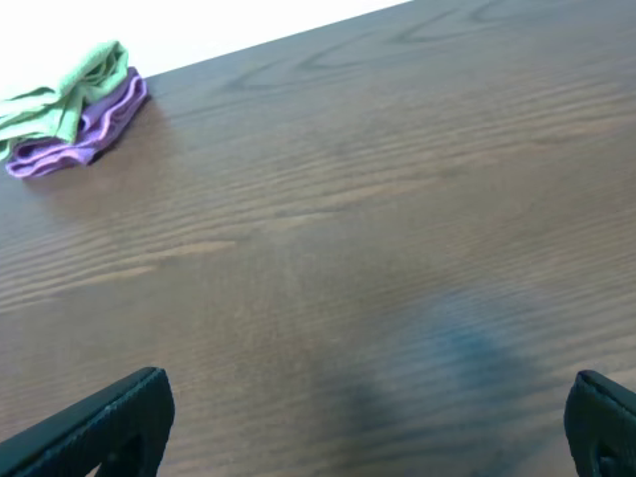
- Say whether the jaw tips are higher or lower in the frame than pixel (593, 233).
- Lower
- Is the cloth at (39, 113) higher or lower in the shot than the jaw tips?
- Higher
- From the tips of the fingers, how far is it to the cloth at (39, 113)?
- Roughly 0.435 m
